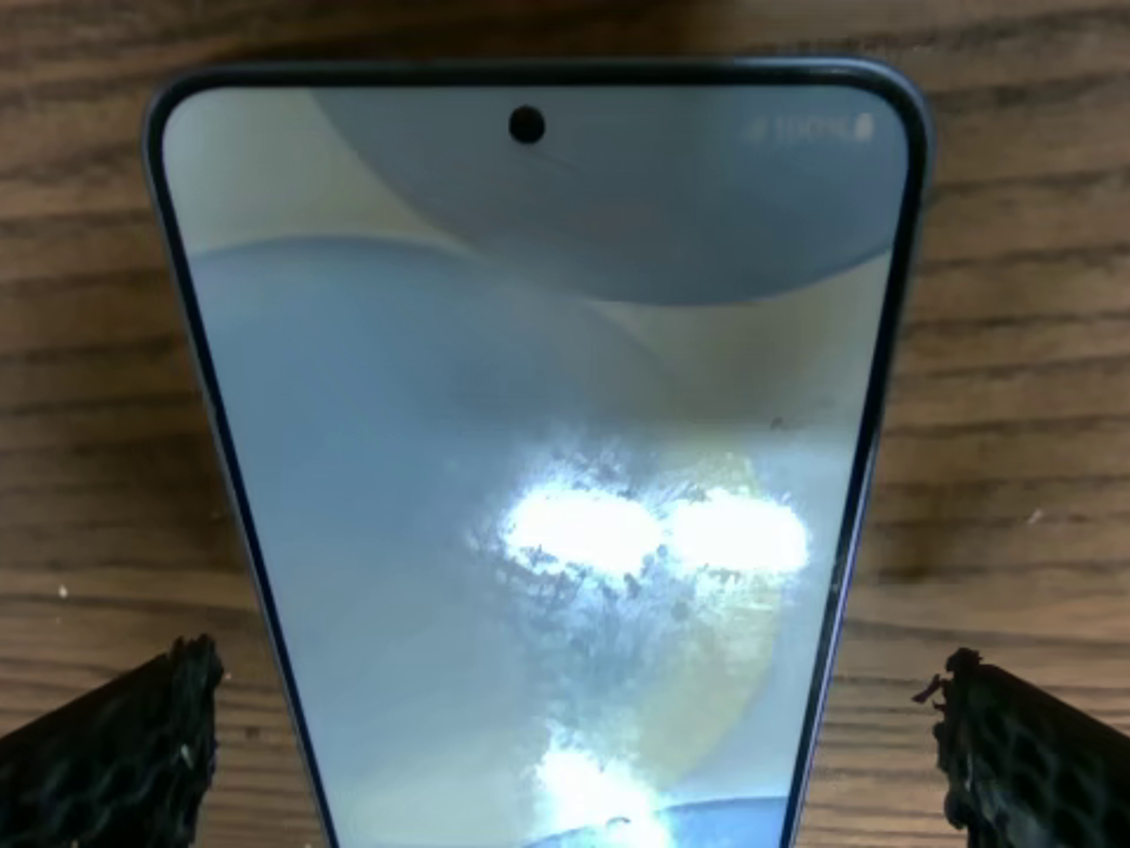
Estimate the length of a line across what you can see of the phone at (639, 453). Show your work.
True size ~ 7.6 cm
Opposite edges: (222, 453), (872, 453)
Size in the image = 872 - 222 = 650 px
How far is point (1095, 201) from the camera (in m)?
0.08
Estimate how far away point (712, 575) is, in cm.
9.7
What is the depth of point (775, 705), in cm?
10.7
